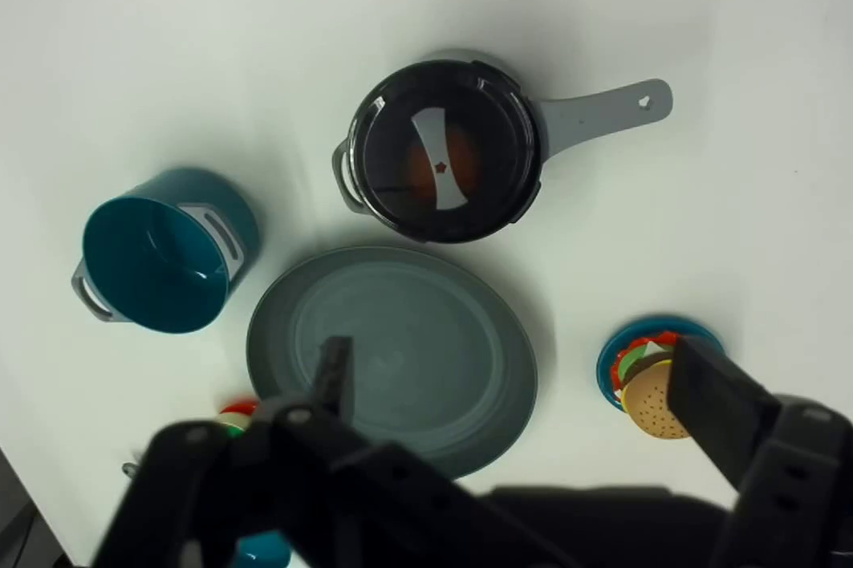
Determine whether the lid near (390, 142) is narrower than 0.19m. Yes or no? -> Yes
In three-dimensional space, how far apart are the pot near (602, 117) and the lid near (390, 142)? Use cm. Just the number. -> 12.2
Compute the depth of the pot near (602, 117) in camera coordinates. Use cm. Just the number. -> 33.6
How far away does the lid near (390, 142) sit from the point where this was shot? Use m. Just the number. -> 0.345
